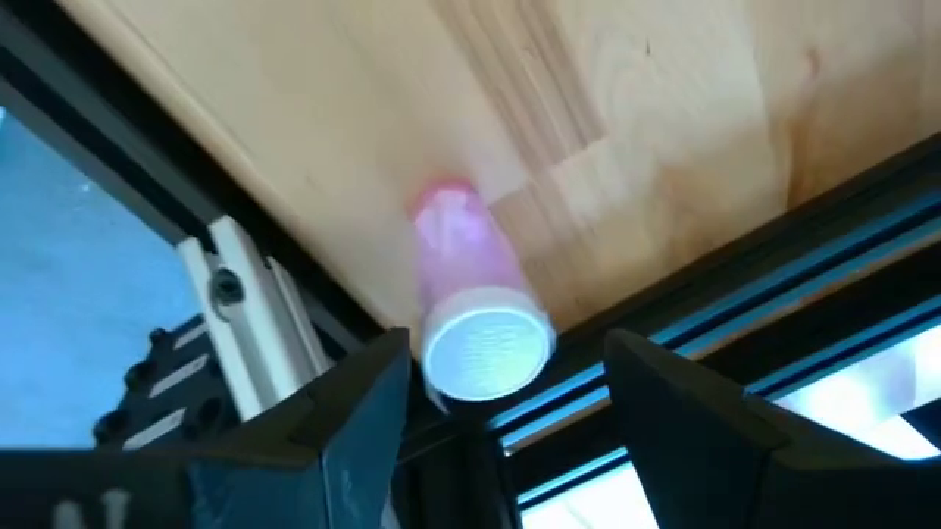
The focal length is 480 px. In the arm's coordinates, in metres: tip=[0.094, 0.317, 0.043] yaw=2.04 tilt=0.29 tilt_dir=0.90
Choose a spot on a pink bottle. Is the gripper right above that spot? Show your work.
Pink bottle: pixel (488, 328)
Where the gripper would land: (516, 345)
Gap right in the picture ~ -0.008 m
Gap up in the picture ~ 0.014 m
Picture right, in the arm's axes = (cos(yaw), sin(yaw)) = (cos(2.04), sin(2.04)) = (-0.452, 0.892)
Picture up, in the arm's axes = (-sin(yaw), cos(yaw)) = (-0.892, -0.452)
Move = gap right * picture right + gap up * picture up = -0.008 * (-0.452, 0.892) + 0.014 * (-0.892, -0.452) = (-0.009, -0.013) m
New position = tip + move = (0.094, 0.317) + (-0.009, -0.013) = (0.085, 0.304) m
Length of the move = sqrt((-0.009)**2 + (-0.013)**2) = 0.016 m
Lined up (within 0.02 m)? 0.016 < 0.02, so yes
